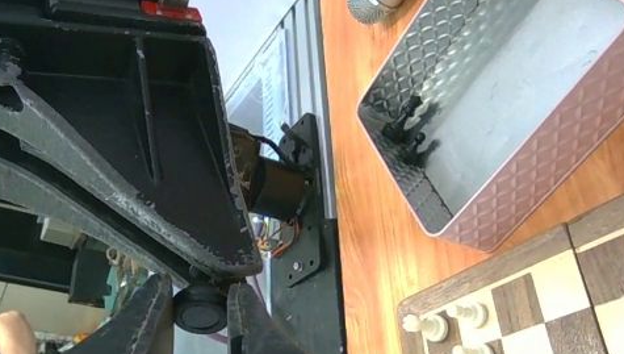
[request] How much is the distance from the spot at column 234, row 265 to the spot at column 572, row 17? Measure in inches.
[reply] 13.6 inches
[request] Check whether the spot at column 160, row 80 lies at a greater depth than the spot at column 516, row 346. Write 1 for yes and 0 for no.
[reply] 0
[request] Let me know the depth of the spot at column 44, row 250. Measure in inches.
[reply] 158.0 inches
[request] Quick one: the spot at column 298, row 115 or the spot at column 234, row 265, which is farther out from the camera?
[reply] The spot at column 298, row 115
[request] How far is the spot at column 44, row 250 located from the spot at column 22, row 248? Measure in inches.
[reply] 6.1 inches
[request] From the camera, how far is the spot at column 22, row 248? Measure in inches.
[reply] 154.9 inches
